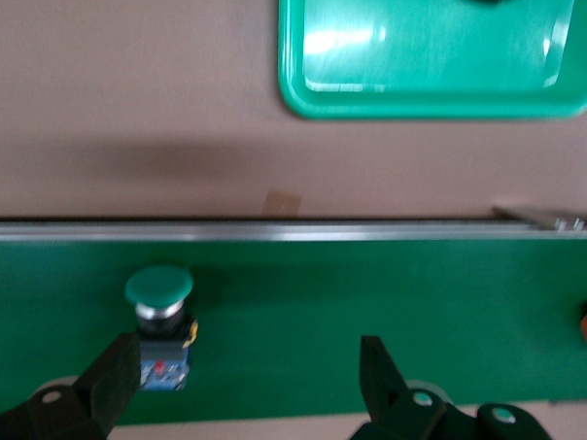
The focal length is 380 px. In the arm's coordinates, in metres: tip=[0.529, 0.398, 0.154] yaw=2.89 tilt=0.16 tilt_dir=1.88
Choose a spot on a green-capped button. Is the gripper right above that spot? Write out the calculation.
Green-capped button: at (157, 287)
Going straight down, the gripper lands at: (248, 263)
Offset right in the image ≈ -0.058 m
Offset up in the image ≈ -0.010 m
Image right, in the arm's axes = (cos(yaw), sin(yaw)) = (cos(2.89), sin(2.89)) = (-0.969, 0.249)
Image up, in the arm's axes = (-sin(yaw), cos(yaw)) = (-0.249, -0.969)
Move = offset right × image right + offset up × image up = -0.058 × (-0.969, 0.249) + (-0.010) × (-0.249, -0.969) = (0.059, -0.005) m
Target = tip + move = (0.529, 0.398) + (0.059, -0.005) = (0.588, 0.393) m
Distance to move = √(0.059² + (-0.005)²) = 0.059 m
Lined up (within 0.02 m)? 0.059 ≥ 0.02, so no
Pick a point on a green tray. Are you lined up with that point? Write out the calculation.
Green tray: at (378, 46)
Going straight down, the gripper lands at: (248, 263)
Offset right in the image ≈ 0.105 m
Offset up in the image ≈ 0.146 m
Image right, in the arm's axes = (cos(yaw), sin(yaw)) = (cos(2.89), sin(2.89)) = (-0.969, 0.249)
Image up, in the arm's axes = (-sin(yaw), cos(yaw)) = (-0.249, -0.969)
Move = offset right × image right + offset up × image up = 0.105 × (-0.969, 0.249) + 0.146 × (-0.249, -0.969) = (-0.138, -0.115) m
Target = tip + move = (0.529, 0.398) + (-0.138, -0.115) = (0.391, 0.283) m
Distance to move = √((-0.138)² + (-0.115)²) = 0.180 m
Lined up (within 0.02 m)? 0.180 ≥ 0.02, so no
